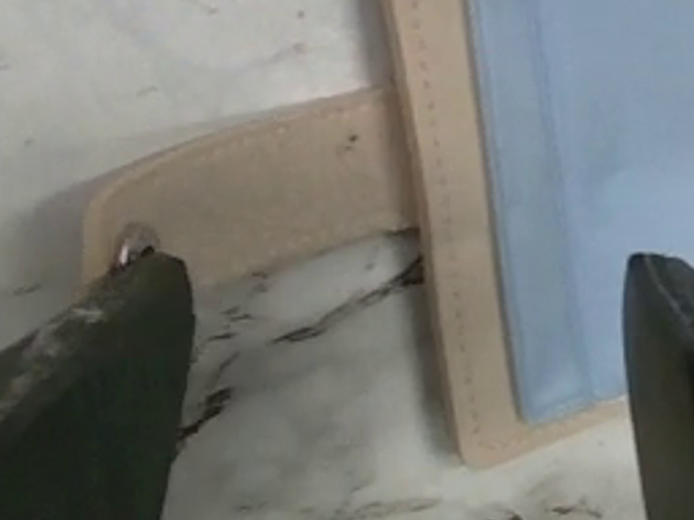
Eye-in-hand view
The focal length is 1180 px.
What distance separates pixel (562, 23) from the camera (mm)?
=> 177
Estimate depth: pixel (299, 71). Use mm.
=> 168
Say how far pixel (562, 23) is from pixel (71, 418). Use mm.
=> 105
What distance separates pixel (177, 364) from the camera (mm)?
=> 141
